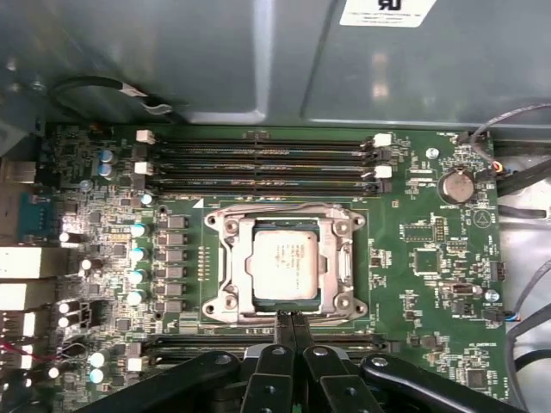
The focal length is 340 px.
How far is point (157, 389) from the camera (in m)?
0.088
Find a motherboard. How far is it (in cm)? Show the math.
Position in the image: (198, 231)
Endpoints: (68, 268), (499, 256)
Apparent size = √((499 − 68)² + (268 − 256)²) = 431 px
Physical size ≈ 28.2 cm
Depth = focal length × physical size ÷ apparent size = 340 × 28.2 ÷ 431 = 22.2 cm
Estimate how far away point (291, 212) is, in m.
0.221
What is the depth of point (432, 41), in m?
0.140
